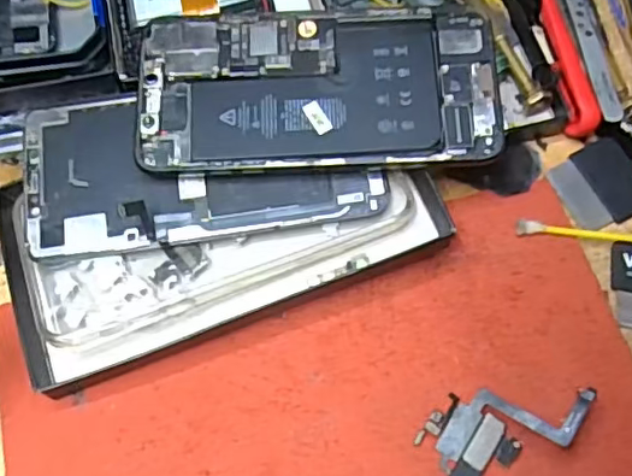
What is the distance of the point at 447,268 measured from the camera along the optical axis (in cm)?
29.5

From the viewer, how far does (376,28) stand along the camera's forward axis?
0.298 metres

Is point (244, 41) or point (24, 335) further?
point (244, 41)

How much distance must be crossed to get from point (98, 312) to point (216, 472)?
79mm

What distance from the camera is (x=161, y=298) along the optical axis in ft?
0.904

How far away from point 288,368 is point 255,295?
3.3 centimetres

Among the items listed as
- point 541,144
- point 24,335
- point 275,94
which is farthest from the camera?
point 541,144

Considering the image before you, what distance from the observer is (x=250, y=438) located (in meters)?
0.263

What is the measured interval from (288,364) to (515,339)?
0.096 m

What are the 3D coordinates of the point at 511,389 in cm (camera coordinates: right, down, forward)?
(8.0, 6.2, 27.3)

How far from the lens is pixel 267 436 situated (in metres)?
0.263

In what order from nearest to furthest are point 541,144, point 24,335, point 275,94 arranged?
1. point 24,335
2. point 275,94
3. point 541,144

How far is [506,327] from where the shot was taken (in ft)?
0.931

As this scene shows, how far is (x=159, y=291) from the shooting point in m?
0.276

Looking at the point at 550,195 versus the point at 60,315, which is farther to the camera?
the point at 550,195

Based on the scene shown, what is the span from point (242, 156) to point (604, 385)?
0.177 metres

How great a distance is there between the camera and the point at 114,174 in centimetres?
29.0

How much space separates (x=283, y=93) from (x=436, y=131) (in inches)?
2.66

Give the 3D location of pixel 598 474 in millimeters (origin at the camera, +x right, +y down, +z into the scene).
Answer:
(110, 92, 258)

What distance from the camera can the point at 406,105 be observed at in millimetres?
286

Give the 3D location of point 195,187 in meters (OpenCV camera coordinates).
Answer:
(-0.052, -0.022, 0.288)

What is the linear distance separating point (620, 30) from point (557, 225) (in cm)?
11.0

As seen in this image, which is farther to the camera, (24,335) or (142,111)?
(142,111)
